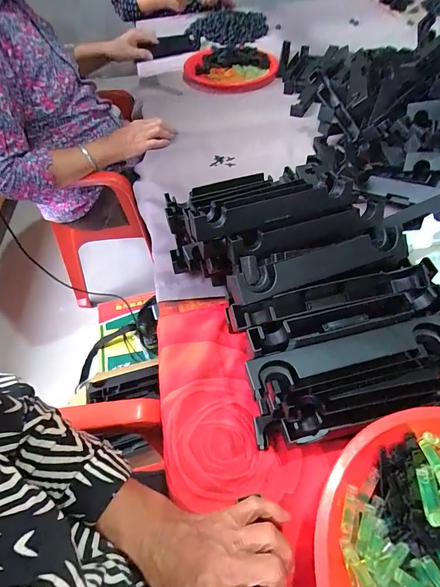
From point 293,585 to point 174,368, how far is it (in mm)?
239

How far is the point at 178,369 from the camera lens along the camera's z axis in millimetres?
427

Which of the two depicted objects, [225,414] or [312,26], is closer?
[225,414]

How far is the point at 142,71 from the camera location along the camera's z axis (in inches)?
39.21

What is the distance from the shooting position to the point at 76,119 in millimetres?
797

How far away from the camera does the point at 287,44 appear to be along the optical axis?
1033mm

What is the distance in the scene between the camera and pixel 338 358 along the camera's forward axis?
0.301 metres

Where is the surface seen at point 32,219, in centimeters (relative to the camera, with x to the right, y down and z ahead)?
(-74.5, -29.3, 136.5)

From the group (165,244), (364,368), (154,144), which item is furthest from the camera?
(154,144)

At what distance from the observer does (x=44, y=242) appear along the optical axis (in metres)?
1.329

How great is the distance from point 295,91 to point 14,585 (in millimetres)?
979

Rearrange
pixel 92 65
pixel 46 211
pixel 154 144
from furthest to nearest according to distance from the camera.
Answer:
pixel 92 65 → pixel 46 211 → pixel 154 144

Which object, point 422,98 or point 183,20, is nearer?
point 422,98

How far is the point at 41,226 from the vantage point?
1394 mm

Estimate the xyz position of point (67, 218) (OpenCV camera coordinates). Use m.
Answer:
(-0.396, -0.195, 0.892)

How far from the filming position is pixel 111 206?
863 mm

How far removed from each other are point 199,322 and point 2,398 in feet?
0.784

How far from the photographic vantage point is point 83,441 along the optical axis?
340 millimetres

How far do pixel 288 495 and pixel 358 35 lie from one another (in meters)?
1.475

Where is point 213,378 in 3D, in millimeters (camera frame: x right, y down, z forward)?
(-8, 104, 420)

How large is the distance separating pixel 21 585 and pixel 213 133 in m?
0.857

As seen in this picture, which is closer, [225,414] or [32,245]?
[225,414]

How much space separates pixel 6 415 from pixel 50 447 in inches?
1.95
